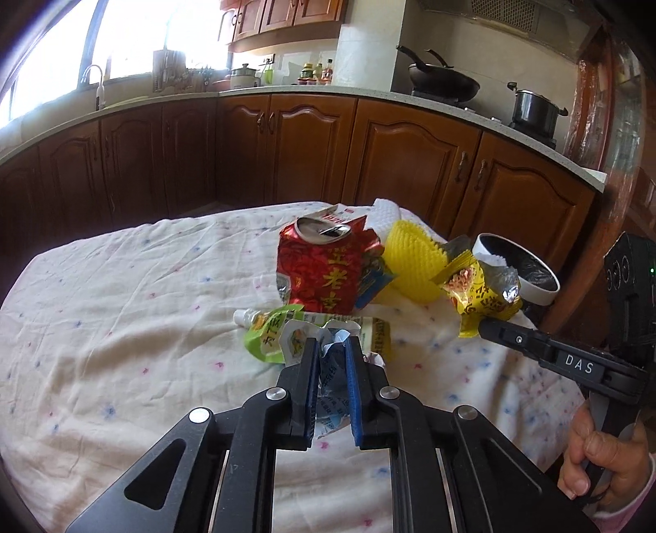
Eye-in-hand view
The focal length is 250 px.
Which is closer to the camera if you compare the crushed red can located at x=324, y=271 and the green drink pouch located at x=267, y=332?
the green drink pouch
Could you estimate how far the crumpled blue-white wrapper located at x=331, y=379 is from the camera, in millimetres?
approximately 103 mm
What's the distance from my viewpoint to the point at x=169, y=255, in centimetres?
approximately 35.0 cm
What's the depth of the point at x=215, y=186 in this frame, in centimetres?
approximately 150.3 cm
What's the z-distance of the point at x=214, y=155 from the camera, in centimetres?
approximately 137.7 cm
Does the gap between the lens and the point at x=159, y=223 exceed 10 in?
yes
